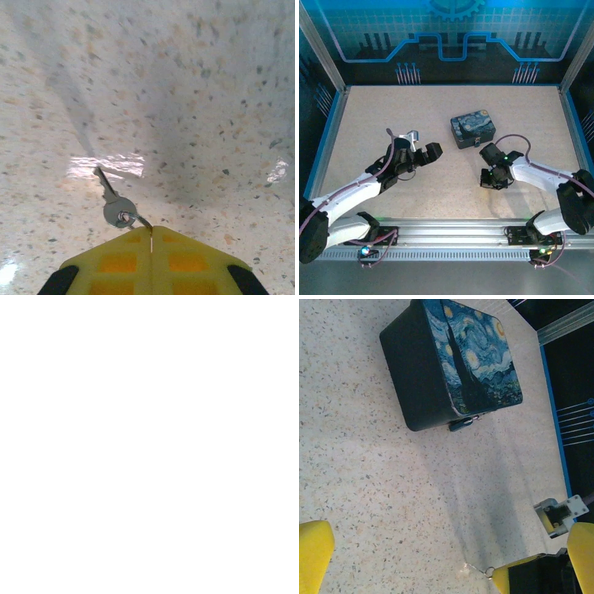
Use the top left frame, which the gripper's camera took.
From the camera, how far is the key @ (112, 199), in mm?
approximately 115mm
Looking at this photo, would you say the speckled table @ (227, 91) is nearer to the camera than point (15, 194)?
yes
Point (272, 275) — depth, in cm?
approximately 11.2cm
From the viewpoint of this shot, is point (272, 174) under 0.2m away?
yes
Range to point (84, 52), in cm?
approximately 9.2cm
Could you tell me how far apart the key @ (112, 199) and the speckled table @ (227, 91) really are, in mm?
approximately 70mm
